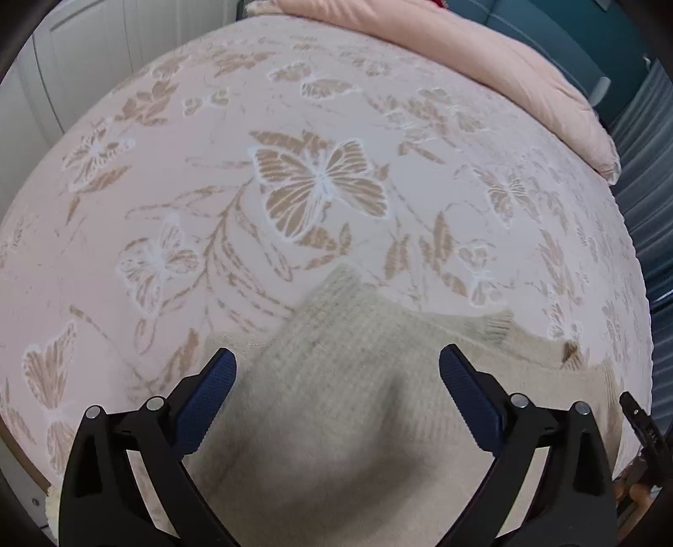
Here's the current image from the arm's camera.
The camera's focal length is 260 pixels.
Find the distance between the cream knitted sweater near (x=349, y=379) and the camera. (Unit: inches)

5.4

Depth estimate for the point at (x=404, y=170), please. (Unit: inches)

9.9

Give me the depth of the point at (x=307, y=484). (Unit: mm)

105

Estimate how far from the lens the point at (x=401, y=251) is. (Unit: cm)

20.7

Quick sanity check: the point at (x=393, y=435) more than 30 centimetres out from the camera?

no

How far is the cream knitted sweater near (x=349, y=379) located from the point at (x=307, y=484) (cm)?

6.8

